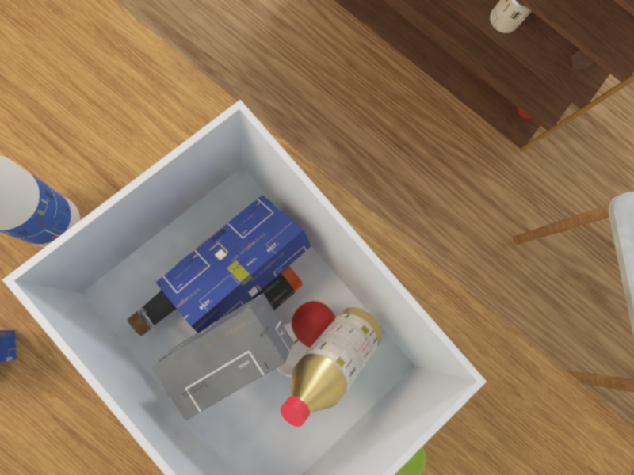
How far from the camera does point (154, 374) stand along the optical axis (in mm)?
734

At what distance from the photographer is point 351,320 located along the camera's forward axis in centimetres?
65.8

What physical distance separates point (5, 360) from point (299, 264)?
401 millimetres

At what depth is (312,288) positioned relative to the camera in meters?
0.779

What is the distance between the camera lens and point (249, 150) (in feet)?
2.237

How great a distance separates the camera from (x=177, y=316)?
29.52 inches

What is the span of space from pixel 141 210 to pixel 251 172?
191 mm

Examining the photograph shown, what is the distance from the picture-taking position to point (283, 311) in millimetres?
769

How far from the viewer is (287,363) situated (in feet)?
2.471

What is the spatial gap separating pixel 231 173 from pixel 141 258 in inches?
6.87

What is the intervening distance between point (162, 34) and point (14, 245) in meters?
1.009

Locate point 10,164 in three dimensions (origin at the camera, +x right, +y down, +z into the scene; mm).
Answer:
(-324, -78, 569)

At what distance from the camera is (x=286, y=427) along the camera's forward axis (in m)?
0.744

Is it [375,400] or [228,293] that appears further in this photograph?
[375,400]

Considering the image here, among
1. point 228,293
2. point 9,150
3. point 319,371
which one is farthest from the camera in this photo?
point 9,150

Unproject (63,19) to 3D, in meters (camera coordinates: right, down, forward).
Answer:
(-0.378, -0.325, 0.801)

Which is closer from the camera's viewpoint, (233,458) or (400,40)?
(233,458)
